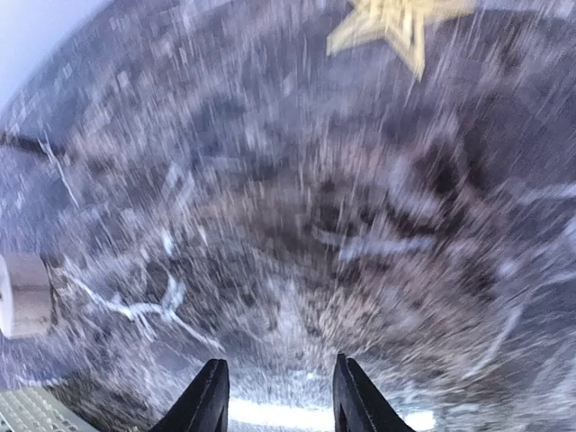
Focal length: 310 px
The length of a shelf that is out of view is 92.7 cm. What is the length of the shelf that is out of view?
The length of the shelf is 92.7 cm.

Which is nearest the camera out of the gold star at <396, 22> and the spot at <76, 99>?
gold star at <396, 22>

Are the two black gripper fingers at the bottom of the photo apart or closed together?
The two black gripper fingers are apart.

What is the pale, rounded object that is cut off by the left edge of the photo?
It is a pale, rounded object that cannot be identified with certainty because only part of it is visible.

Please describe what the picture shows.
The picture shows a dark, marbled surface with pale veins, a gold star at the top, a partly visible pale object at the left edge, and two black gripper fingers at the bottom.

